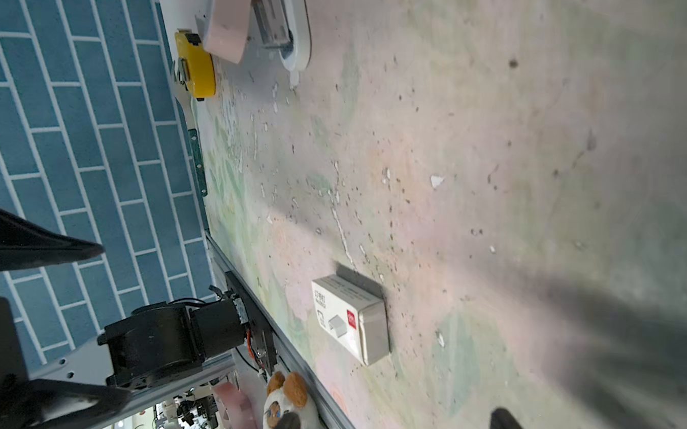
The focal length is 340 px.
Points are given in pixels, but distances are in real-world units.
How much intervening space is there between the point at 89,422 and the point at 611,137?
25.9cm

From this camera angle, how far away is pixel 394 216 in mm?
150

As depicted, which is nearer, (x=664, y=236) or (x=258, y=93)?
(x=664, y=236)

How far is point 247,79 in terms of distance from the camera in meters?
0.296

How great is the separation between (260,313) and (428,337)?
1.078 feet

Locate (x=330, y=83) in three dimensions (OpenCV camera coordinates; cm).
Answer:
(-0.5, -6.1, 17.8)

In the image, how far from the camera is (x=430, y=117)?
12.0 centimetres

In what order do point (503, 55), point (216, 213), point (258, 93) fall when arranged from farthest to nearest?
point (216, 213), point (258, 93), point (503, 55)

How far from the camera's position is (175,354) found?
16.09 inches

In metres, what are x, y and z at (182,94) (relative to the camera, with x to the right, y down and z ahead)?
(-0.220, -0.155, 0.524)

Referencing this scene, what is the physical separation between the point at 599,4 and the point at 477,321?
0.304 feet

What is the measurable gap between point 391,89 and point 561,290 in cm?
9.1

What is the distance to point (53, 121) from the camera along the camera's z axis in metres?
0.625

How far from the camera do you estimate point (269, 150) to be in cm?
28.4

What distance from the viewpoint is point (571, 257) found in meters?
0.083

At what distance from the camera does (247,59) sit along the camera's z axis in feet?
0.934

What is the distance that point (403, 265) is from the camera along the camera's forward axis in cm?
15.1

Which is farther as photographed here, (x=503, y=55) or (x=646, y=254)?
(x=503, y=55)

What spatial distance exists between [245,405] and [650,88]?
0.843 m

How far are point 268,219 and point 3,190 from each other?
1.750 ft

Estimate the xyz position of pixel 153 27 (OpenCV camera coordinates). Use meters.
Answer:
(-0.323, -0.303, 0.665)

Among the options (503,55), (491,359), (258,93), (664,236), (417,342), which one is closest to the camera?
(664,236)

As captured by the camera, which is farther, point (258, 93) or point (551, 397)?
point (258, 93)
